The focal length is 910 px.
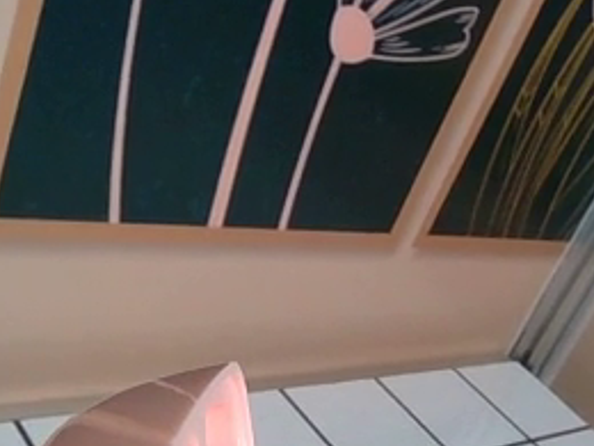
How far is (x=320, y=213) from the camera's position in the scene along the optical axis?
2.052ft

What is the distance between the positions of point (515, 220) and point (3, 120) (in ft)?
1.515

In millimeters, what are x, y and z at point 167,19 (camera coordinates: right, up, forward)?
(-65, 102, 481)

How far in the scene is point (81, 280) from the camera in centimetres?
53.2

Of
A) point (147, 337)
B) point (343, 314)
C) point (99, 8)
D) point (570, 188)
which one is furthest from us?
point (570, 188)

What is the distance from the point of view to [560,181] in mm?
783

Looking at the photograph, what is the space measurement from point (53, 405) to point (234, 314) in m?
0.140

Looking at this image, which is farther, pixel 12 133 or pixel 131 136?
pixel 131 136

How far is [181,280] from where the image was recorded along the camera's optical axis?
0.579 meters

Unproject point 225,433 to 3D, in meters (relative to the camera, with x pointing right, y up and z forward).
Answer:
(-0.007, -0.021, 0.089)

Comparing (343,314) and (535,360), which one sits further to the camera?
(535,360)

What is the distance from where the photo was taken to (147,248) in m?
0.550

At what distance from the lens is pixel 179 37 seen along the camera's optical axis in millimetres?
490

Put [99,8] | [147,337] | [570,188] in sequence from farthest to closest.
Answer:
[570,188] > [147,337] > [99,8]

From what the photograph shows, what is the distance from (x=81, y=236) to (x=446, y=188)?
0.972 ft

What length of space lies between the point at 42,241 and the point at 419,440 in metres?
0.311

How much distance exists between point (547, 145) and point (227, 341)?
310 millimetres

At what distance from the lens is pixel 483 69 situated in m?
0.646

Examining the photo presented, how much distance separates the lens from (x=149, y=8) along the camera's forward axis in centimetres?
47.1

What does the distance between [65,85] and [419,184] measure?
29.3cm

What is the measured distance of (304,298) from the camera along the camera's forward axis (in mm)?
663

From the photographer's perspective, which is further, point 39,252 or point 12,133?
point 39,252

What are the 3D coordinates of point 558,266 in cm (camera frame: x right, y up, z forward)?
(25.2, -4.2, 86.2)
